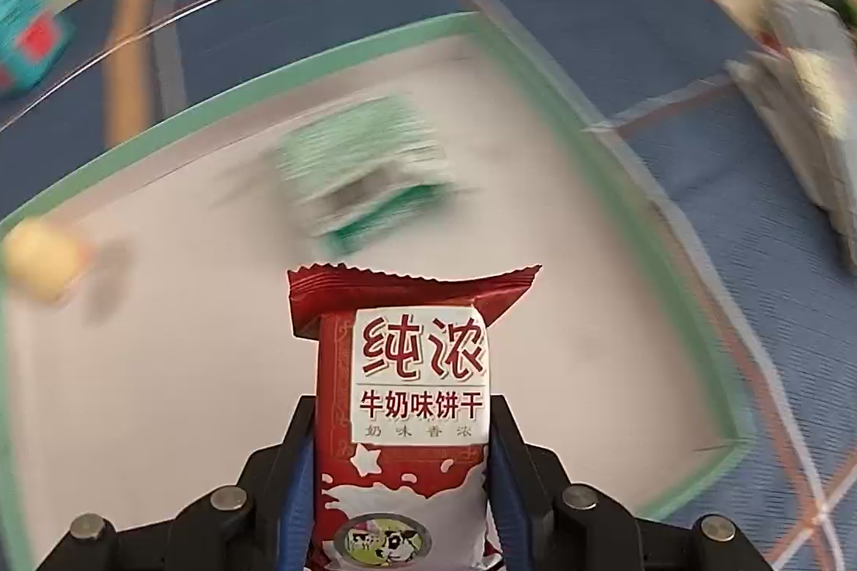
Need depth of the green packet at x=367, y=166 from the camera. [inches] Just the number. 7.3
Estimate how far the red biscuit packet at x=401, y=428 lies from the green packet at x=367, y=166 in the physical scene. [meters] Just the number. 0.116
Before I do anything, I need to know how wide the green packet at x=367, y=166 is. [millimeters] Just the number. 63
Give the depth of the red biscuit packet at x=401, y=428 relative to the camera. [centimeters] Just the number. 10.3
